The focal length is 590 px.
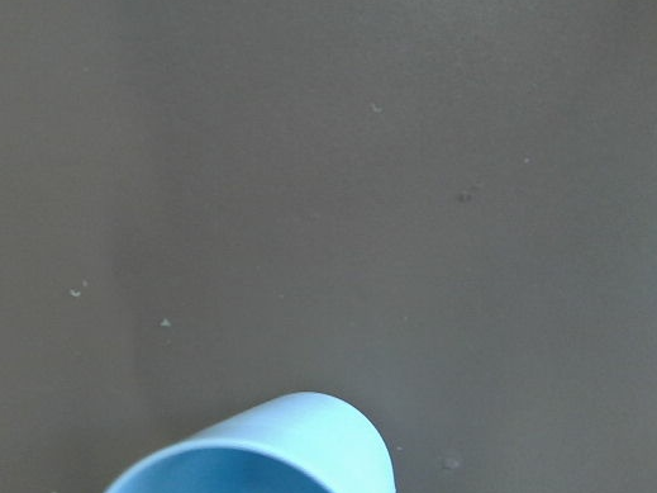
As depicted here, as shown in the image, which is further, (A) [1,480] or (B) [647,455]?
(A) [1,480]

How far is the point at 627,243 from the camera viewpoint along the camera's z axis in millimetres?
201

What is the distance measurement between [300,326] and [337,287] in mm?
20

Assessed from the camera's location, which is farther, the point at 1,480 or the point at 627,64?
the point at 1,480

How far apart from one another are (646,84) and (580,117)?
0.024 metres

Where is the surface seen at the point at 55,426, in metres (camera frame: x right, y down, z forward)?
(-0.103, 0.068, 0.220)

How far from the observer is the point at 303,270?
8.32 inches

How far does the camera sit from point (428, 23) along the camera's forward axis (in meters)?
0.206

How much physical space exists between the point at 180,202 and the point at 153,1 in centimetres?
7.4

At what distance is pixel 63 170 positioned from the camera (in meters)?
0.219

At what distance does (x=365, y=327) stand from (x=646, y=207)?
105mm

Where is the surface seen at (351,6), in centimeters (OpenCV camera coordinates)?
(0.8, -8.5, 20.8)

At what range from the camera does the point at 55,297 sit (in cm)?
22.0

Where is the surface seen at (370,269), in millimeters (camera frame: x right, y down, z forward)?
(15, 8, 209)

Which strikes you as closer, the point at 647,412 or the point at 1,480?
the point at 647,412

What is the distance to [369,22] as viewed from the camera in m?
0.208

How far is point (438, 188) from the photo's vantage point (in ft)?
0.677

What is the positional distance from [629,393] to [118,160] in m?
0.200

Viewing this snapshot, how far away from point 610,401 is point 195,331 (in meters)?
0.148

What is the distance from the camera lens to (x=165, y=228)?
0.216 metres

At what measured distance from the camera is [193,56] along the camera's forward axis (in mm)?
214
